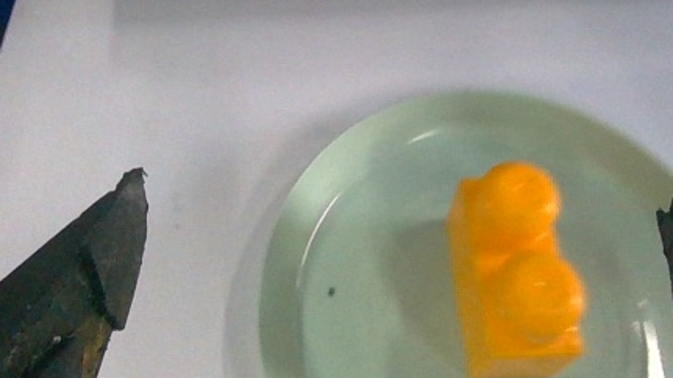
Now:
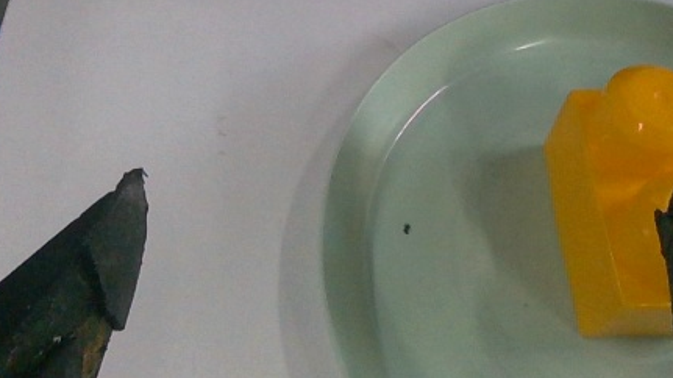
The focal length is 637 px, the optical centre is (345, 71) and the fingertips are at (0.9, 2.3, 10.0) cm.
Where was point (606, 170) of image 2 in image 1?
[485, 244]
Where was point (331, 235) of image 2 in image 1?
[269, 296]
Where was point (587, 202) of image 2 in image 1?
[473, 270]
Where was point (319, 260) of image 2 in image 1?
[257, 318]
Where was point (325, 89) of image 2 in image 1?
[268, 168]
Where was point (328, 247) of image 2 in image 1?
[266, 307]
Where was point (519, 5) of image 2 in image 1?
[431, 100]
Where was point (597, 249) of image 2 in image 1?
[478, 308]
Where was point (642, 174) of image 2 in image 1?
[513, 247]
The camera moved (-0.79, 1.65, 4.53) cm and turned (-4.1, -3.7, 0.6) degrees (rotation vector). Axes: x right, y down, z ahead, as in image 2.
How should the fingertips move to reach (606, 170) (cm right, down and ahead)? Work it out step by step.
Match in image 1: (485, 244)
Lens distortion: small
Without the rotation = (485, 244) rotated by (4.1, 3.7, -0.6) degrees = (528, 197)
Disparity in x = 528 − 606 = -78 px
Pixels from centre = 528 − 345 = 183 px
Depth = (focal length × move right − pixels from centre × move ahead) ÷ disparity = (637 × (-0.79) − 183 × 4.53) ÷ (-78) = (-503.23 − 828.99) ÷ (-78) = -1332.22 ÷ (-78) = 17.1 cm
Right of the camera = (x − centre x) × depth ÷ focal length = (606 − 345) × 17.1 ÷ 637 = 7.0 cm
Down from the camera = (y − centre y) × depth ÷ focal length = (170 − 71) × 17.1 ÷ 637 = 2.7 cm
From the fingertips = (right, down, depth) − fingertips = (7.0, 2.7, 17.1) − (0.9, 2.3, 10.0) = (6.1, 0.4, 7.1) cm
Would the fingertips close on that exact spot? no
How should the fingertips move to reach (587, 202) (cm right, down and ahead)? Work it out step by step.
Match in image 1: (473, 270)
Lens distortion: small
Without the rotation = (473, 270) rotated by (4.1, 3.7, -0.6) degrees = (515, 222)
Disparity in x = 515 − 587 = -72 px
Pixels from centre = 515 − 345 = 170 px
Depth = (focal length × move right − pixels from centre × move ahead) ÷ disparity = (637 × (-0.79) − 170 × 4.53) ÷ (-72) = (-503.23 − 770.1) ÷ (-72) = -1273.33 ÷ (-72) = 17.7 cm
Right of the camera = (x − centre x) × depth ÷ focal length = (587 − 345) × 17.7 ÷ 637 = 6.7 cm
Down from the camera = (y − centre y) × depth ÷ focal length = (202 − 71) × 17.7 ÷ 637 = 3.6 cm
From the fingertips = (right, down, depth) − fingertips = (6.7, 3.6, 17.7) − (0.9, 2.3, 10.0) = (5.8, 1.3, 7.7) cm
Would the fingertips close on that exact spot? no
